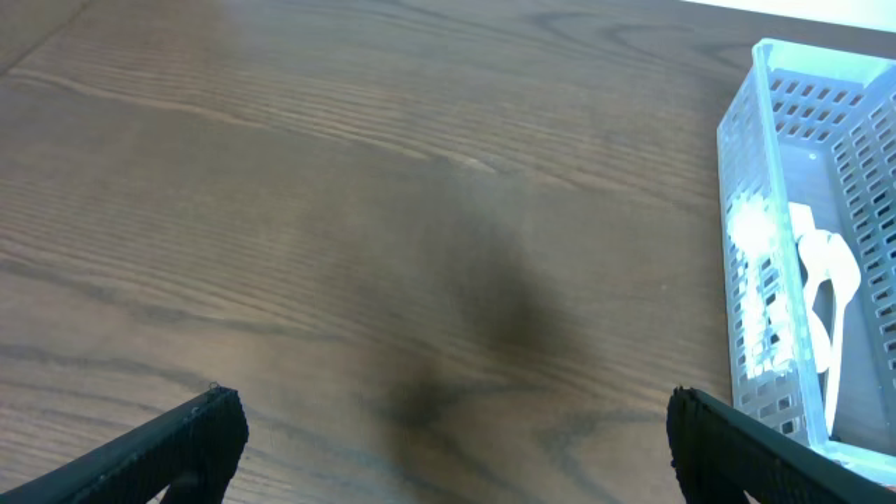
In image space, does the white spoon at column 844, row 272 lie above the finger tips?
yes
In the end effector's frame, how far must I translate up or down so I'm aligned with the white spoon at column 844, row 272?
9.4 cm down
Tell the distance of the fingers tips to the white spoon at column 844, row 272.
39.5 cm
